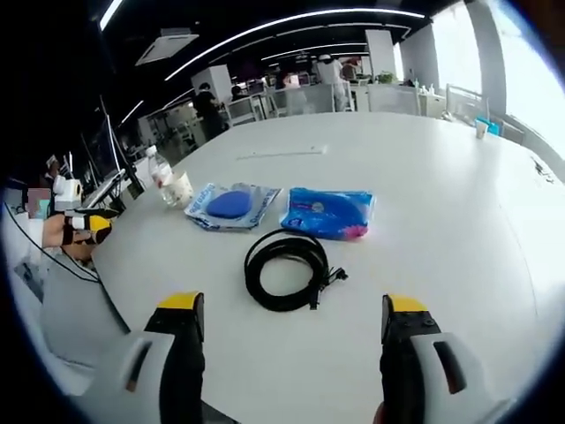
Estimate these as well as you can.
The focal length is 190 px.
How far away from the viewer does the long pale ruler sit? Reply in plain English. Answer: About 553 millimetres.
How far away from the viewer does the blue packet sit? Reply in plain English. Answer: About 287 millimetres.
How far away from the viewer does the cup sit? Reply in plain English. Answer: About 378 millimetres.
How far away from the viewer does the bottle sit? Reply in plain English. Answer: About 379 millimetres.
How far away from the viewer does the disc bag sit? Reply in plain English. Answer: About 356 millimetres.
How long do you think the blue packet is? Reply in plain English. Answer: It comes to about 129 millimetres.
